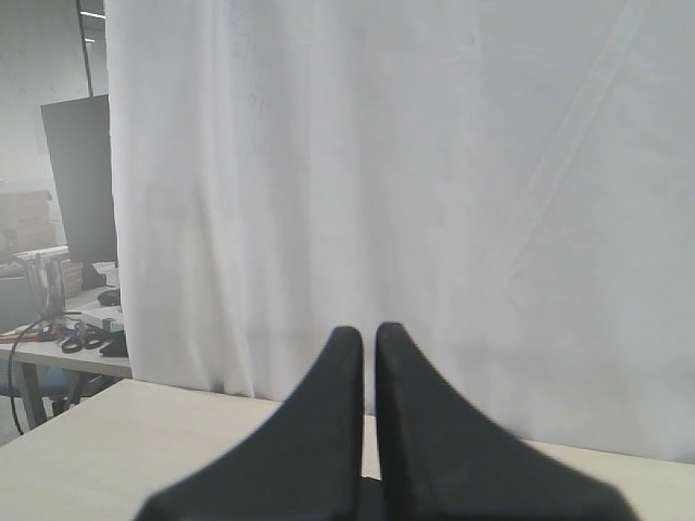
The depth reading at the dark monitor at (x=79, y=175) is 139 cm.
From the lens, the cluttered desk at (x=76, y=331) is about 128 cm away.
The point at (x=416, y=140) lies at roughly 75 cm from the camera.
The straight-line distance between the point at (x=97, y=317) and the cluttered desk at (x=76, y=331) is 9 cm.
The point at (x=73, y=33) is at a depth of 473 cm.
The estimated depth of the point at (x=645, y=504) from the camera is 60 cm.
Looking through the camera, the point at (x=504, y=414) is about 75 cm away.
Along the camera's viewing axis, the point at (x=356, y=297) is 83 cm out.
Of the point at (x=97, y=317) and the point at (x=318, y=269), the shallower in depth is the point at (x=318, y=269).
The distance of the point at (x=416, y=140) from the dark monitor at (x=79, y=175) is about 101 cm.
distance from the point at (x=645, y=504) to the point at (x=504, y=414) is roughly 20 cm
